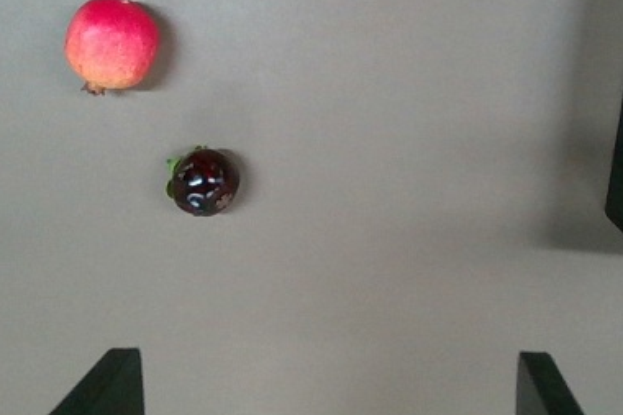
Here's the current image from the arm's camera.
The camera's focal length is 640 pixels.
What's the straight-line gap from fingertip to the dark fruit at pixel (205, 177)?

around 0.414 metres

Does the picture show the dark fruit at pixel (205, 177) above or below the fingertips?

above

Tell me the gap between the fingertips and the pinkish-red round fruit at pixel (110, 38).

around 0.431 metres

